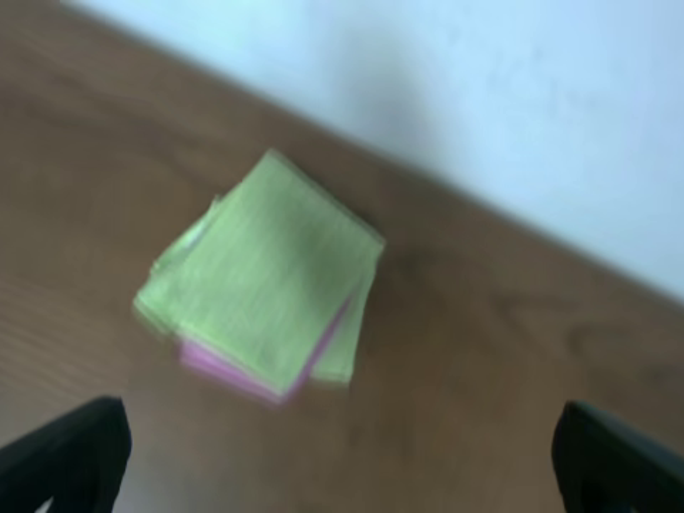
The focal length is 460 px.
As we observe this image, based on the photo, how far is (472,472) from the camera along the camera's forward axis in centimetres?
42.9

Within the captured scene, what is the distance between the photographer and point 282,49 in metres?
0.473

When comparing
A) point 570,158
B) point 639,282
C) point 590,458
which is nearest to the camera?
point 590,458

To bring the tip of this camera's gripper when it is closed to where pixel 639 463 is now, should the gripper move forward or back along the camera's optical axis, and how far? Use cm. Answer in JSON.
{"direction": "back", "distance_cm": 2.6}

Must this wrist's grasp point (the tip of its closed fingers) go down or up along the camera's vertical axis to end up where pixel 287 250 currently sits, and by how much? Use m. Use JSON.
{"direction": "up", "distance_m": 0.039}

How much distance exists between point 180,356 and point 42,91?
0.287m

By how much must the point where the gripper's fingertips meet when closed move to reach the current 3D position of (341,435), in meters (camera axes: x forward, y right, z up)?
(0.313, 0.001, -0.124)

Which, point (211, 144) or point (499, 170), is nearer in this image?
point (211, 144)

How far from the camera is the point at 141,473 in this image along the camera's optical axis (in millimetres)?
357

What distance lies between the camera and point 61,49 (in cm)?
45.2

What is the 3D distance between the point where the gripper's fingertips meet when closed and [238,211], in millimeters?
284

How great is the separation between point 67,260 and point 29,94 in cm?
17.1

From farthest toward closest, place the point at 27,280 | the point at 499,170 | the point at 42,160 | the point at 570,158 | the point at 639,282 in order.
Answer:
the point at 639,282 → the point at 499,170 → the point at 570,158 → the point at 42,160 → the point at 27,280

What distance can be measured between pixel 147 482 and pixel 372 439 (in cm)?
18.9

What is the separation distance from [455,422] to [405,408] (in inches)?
2.04

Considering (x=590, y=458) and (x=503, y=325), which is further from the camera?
(x=503, y=325)

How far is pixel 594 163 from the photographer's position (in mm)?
457

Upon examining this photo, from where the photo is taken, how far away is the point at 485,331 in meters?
0.479

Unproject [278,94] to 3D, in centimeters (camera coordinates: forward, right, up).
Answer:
(51.7, -7.1, 18.1)

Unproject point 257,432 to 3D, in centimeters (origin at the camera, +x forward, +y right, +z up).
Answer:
(39.0, -7.2, -14.9)

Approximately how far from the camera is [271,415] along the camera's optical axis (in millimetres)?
397

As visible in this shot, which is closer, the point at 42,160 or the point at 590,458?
the point at 590,458

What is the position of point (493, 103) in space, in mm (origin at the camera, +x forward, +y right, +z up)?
(441, 144, 146)

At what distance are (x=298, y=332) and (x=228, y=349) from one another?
53 mm

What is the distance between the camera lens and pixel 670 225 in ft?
1.605

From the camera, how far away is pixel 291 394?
0.407m

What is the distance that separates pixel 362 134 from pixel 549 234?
24.7 cm
